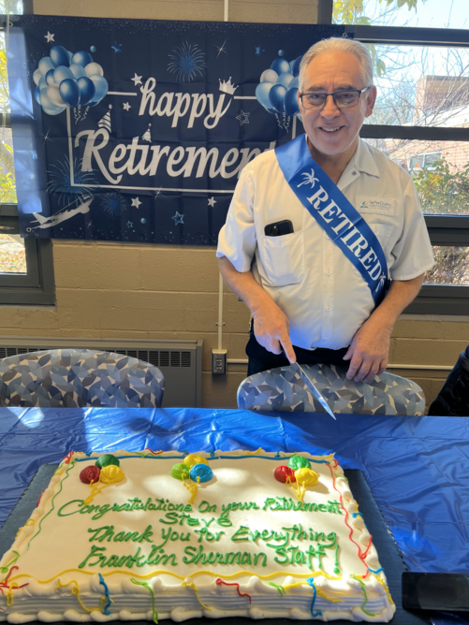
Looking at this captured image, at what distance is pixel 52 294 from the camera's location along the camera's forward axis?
103 inches

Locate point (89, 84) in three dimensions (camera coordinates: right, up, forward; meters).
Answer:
(-0.70, 1.09, 2.36)

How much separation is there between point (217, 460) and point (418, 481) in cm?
44

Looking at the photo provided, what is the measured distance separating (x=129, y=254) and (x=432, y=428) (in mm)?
1753

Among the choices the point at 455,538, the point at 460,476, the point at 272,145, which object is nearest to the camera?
the point at 455,538

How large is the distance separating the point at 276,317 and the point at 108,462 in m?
0.60

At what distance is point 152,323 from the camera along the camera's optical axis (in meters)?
2.62

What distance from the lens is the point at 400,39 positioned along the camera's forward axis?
241cm

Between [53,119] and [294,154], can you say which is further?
[53,119]

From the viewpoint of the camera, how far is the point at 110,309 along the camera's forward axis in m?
2.60

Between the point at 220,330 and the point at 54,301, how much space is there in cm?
90

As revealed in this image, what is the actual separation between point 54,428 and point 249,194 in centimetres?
89

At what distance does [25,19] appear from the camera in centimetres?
231

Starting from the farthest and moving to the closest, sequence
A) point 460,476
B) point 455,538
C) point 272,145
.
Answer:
point 272,145, point 460,476, point 455,538

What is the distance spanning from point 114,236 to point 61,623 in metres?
2.02

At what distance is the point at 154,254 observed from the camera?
2532 millimetres

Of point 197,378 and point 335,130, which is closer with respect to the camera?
point 335,130

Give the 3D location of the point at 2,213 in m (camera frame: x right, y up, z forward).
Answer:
(-1.20, 0.51, 2.55)

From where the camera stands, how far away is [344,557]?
0.78 m

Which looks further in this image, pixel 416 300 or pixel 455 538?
pixel 416 300

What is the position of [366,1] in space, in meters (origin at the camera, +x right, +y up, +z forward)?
(0.64, 1.51, 2.36)

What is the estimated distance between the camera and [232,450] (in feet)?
3.71

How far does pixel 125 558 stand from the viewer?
0.77m
